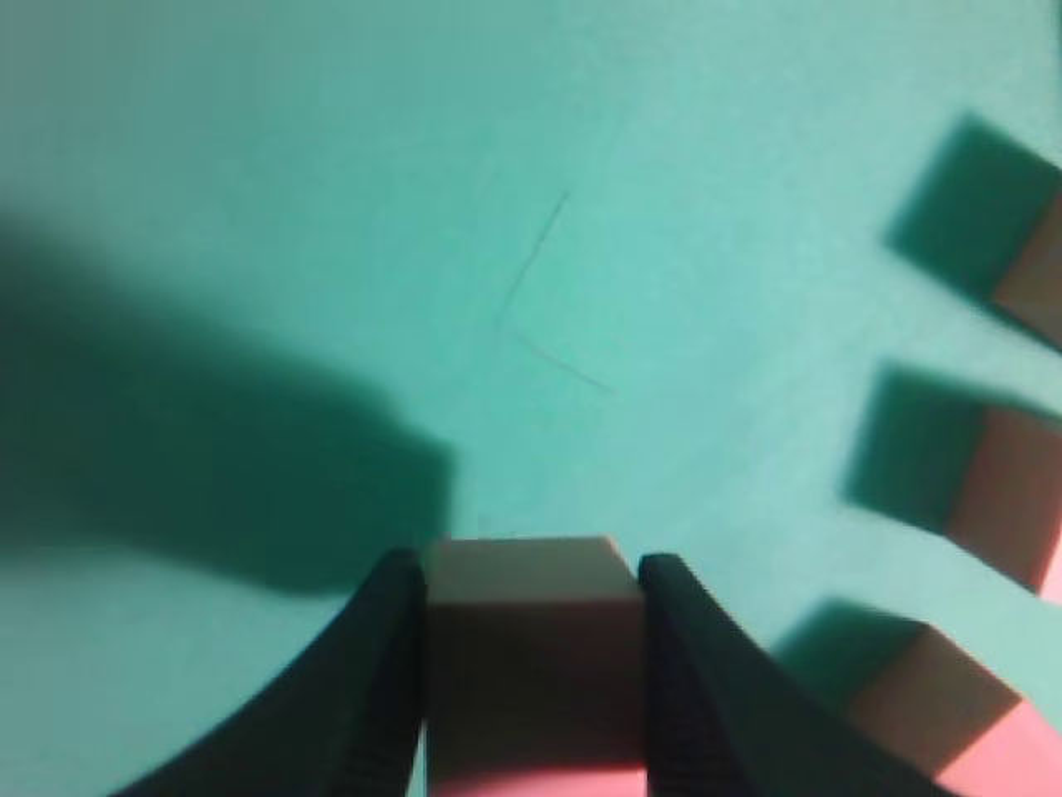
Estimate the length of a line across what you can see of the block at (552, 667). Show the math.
Actual size ≈ 2.8 cm
Edges: (428, 667), (643, 667)
Size in pixels = 643 - 428 = 215 px
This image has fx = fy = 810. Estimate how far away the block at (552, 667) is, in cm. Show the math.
Distance from the camera = focal length · actual size / size in pixels = 810 · 2.8 / 215 = 10.5 cm
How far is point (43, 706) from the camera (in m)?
0.163
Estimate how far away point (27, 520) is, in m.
0.156
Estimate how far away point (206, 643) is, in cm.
16.3
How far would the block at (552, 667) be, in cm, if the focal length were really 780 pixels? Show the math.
Distance from the camera = focal length · actual size / size in pixels = 780 · 2.8 / 215 = 10.2 cm
